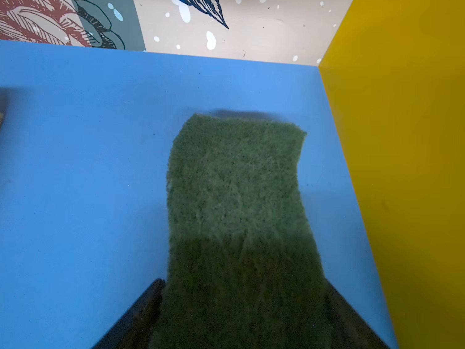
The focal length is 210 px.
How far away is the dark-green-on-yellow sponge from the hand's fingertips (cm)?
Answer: I'd put it at 1.4 cm.
